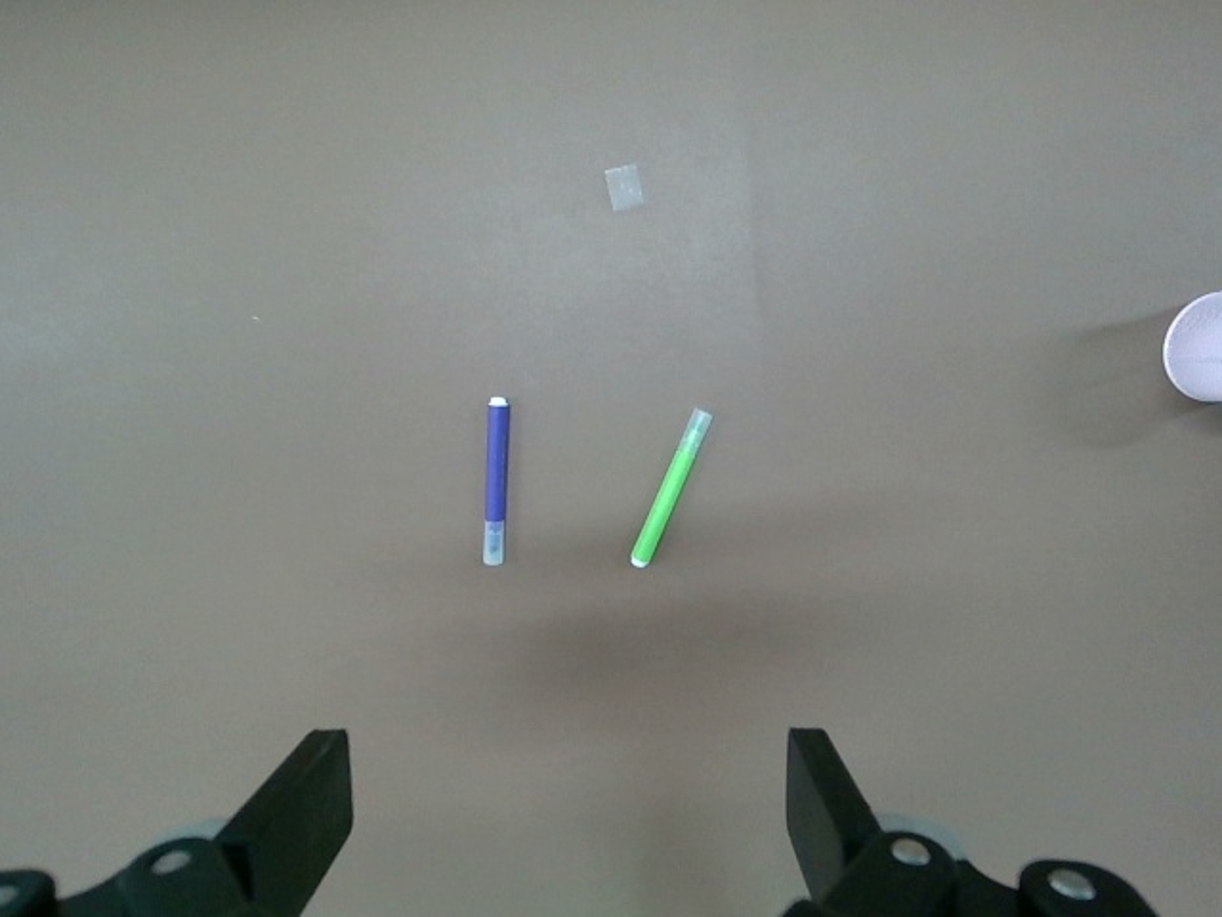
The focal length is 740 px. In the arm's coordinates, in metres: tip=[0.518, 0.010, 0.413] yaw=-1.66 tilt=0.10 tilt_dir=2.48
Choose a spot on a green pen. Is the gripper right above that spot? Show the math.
Green pen: at (684, 457)
Where the gripper would land: (633, 453)
Offset right in the image: about 0.039 m
Offset up in the image: about -0.003 m
Image right, in the arm's axes = (cos(yaw), sin(yaw)) = (cos(-1.66), sin(-1.66)) = (-0.089, -0.996)
Image up, in the arm's axes = (-sin(yaw), cos(yaw)) = (0.996, -0.089)
Move = offset right * image right + offset up * image up = 0.039 * (-0.089, -0.996) + (-0.003) * (0.996, -0.089) = (-0.006, -0.039) m
Target = tip + move = (0.518, 0.010) + (-0.006, -0.039) = (0.512, -0.029) m
Length of the move = sqrt((-0.006)^2 + (-0.039)^2) = 0.039 m
Lined up (within 0.02 m)? 0.039 >= 0.02, so no
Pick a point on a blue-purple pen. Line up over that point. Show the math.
Blue-purple pen: at (499, 409)
Where the gripper would land: (633, 453)
Offset right in the image: about -0.102 m
Offset up in the image: about 0.036 m
Image right, in the arm's axes = (cos(yaw), sin(yaw)) = (cos(-1.66), sin(-1.66)) = (-0.089, -0.996)
Image up, in the arm's axes = (-sin(yaw), cos(yaw)) = (0.996, -0.089)
Move = offset right * image right + offset up * image up = -0.102 * (-0.089, -0.996) + 0.036 * (0.996, -0.089) = (0.045, 0.098) m
Target = tip + move = (0.518, 0.010) + (0.045, 0.098) = (0.563, 0.108) m
Length of the move = sqrt(0.045^2 + 0.098^2) = 0.108 m
Lined up before the move (within 0.02 m)? 0.108 >= 0.02, so no
